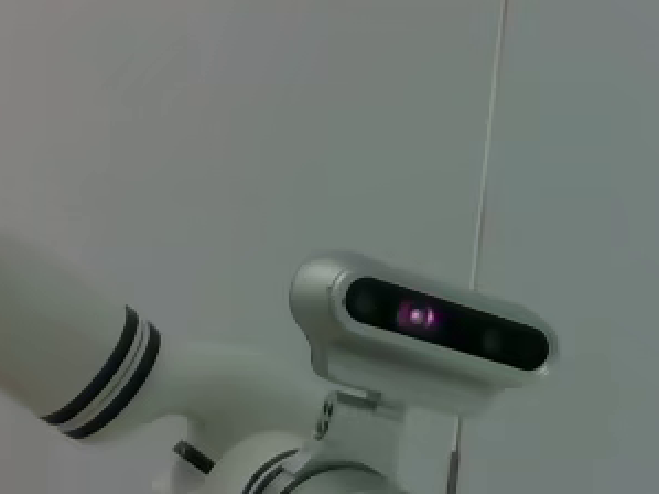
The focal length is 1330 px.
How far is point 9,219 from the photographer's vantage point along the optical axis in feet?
2.426

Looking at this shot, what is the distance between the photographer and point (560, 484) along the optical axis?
0.757m

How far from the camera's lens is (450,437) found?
0.752 m

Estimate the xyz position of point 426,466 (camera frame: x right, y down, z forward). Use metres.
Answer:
(0.054, 0.124, 0.750)

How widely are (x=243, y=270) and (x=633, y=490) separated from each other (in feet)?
0.849

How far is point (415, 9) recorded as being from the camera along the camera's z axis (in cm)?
76.0

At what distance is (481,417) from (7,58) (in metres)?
0.320

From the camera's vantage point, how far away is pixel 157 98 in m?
0.747

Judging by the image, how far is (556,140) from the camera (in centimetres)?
76.4

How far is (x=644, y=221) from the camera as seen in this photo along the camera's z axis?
0.766m

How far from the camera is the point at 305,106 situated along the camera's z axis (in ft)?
2.470

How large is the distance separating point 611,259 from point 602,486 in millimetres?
133

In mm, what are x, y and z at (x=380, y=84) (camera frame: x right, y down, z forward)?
(29, -90, 757)

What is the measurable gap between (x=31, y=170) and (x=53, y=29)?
7.5 cm

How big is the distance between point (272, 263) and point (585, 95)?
20.4 centimetres

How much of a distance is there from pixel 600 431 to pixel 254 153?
0.253m

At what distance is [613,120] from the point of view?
767 mm

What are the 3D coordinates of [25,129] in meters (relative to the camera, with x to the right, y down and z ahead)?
(-0.159, -0.061, 0.742)
